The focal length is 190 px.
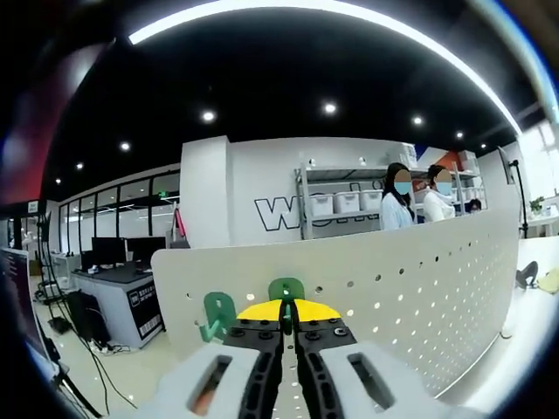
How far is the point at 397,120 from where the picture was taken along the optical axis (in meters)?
2.60

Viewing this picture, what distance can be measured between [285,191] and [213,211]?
1033 mm

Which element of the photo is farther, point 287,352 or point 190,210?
point 190,210

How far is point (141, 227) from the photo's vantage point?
2874mm

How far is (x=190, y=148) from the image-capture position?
7.715 feet

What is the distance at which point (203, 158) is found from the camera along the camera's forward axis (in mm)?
2341

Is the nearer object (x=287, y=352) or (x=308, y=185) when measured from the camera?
(x=287, y=352)

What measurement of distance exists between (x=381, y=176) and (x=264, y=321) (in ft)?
9.62

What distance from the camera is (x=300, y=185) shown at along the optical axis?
2564 millimetres

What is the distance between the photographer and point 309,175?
7.268 ft

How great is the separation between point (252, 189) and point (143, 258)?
2.38 m

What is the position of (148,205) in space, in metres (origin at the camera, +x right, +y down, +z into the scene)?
(-2.666, -0.162, 2.930)

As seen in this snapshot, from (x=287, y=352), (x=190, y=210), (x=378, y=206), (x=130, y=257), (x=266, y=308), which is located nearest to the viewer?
(x=266, y=308)

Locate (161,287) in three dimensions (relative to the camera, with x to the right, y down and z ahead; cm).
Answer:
(-10.6, 6.4, 12.4)

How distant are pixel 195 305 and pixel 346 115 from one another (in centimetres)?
321.0

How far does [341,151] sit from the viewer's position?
9.070 ft

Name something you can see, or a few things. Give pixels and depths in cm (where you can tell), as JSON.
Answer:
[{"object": "white perforated mounting plate", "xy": [419, 279], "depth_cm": 13.3}, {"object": "green hook", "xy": [286, 288], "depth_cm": 11.8}, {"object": "dark desk", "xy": [118, 297]}]

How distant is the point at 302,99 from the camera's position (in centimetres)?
231.4
